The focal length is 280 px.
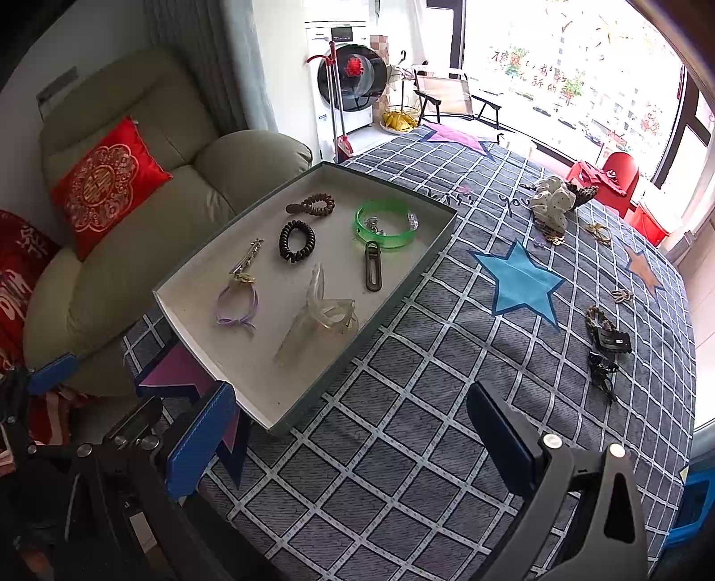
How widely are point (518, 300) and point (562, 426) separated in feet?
0.466

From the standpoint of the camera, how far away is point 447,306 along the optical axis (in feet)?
0.847

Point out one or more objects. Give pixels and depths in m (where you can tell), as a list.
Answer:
- purple hair tie (237, 304)
- white scrunchie (552, 204): 0.302 m
- dark clip (373, 266): 0.283 m
- black coil tie (297, 242)
- grey tray (413, 274): 0.247 m
- brown coil tie (311, 204)

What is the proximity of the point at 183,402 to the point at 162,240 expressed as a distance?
45.3 cm

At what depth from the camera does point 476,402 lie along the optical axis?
0.090 metres

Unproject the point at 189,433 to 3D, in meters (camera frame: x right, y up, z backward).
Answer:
(-0.051, -0.040, -0.069)

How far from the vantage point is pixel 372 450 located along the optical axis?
19.0cm

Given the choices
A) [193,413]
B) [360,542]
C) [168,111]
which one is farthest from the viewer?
[168,111]

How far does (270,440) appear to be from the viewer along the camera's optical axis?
195mm

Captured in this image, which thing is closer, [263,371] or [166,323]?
[263,371]

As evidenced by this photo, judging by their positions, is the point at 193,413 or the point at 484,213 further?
the point at 484,213

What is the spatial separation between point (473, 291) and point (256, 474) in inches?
10.46

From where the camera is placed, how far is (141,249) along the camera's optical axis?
0.489 metres

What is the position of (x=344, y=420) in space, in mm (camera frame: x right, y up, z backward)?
(-4, -91, -204)

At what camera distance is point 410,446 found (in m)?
0.190

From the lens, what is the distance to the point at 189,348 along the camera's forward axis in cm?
21.0

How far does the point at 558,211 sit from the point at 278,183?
1.796 ft

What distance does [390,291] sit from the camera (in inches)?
10.51
